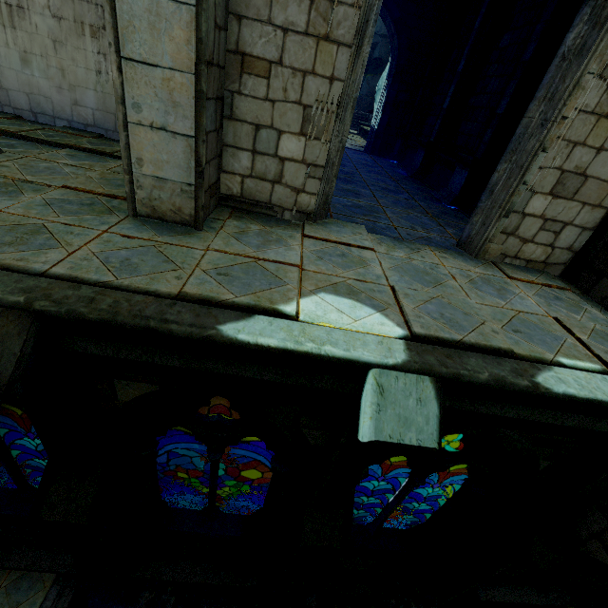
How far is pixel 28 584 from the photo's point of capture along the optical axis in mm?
5273

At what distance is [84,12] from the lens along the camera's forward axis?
18.1 ft

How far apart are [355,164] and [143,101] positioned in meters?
8.80

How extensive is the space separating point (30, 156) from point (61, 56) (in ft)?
9.01

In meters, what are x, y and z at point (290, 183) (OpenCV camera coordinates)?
(-0.20, -1.76, 4.46)

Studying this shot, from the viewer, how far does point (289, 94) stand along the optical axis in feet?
12.7

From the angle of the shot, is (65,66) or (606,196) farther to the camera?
(65,66)

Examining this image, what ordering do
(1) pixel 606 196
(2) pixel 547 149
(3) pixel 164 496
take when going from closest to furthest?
(2) pixel 547 149
(1) pixel 606 196
(3) pixel 164 496

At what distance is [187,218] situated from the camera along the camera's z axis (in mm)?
3703

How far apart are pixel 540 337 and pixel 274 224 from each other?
142 inches

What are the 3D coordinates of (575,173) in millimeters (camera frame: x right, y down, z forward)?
(3868, -1863, 4336)

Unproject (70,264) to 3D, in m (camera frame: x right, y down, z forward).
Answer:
(-2.05, -0.35, 2.67)

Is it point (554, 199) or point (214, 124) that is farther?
point (554, 199)

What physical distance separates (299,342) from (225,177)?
3.11 m

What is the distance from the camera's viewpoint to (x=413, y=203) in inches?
293

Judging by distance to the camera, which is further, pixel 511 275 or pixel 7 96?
pixel 7 96

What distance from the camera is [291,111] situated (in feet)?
13.0

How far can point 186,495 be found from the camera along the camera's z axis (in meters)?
5.88

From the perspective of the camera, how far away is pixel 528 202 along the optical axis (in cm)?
457

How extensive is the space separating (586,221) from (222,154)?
18.4 ft

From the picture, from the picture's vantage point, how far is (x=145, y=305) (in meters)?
2.45

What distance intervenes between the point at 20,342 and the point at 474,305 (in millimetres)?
4268

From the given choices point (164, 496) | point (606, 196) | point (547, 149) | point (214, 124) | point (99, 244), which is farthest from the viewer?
point (164, 496)
